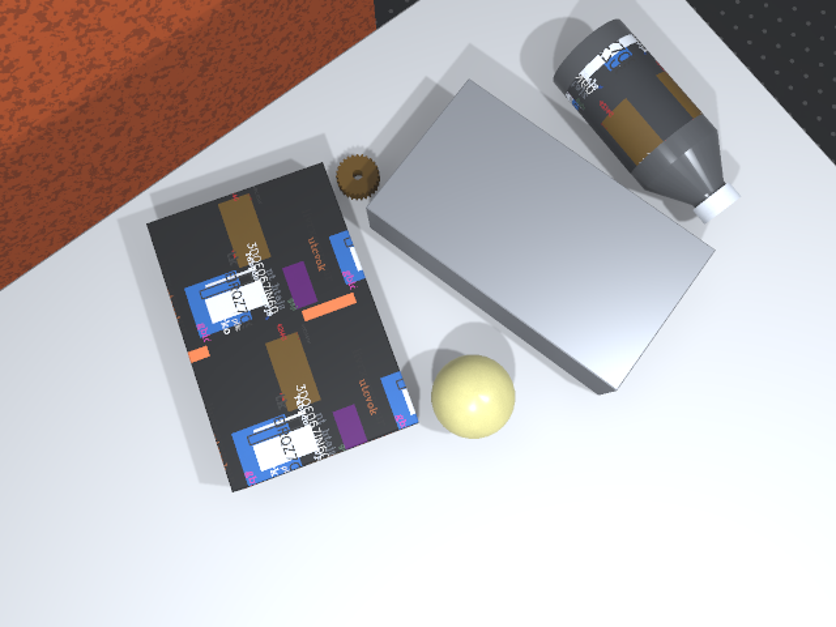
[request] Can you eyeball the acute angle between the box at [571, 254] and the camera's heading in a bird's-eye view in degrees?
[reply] 54 degrees
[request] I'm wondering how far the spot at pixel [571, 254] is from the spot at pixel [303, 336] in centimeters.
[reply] 19cm
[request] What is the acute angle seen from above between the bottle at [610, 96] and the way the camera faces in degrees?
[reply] 38 degrees
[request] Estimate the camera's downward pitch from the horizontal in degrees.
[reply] 80 degrees
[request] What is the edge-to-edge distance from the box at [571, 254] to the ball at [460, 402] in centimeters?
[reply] 3cm
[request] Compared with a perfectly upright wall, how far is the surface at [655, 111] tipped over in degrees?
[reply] 77 degrees
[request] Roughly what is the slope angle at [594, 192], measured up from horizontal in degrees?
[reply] 0 degrees
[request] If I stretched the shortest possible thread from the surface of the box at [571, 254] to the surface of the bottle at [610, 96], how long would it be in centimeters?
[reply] 2cm
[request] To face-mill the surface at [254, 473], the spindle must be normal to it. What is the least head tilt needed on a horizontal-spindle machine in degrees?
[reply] 89 degrees
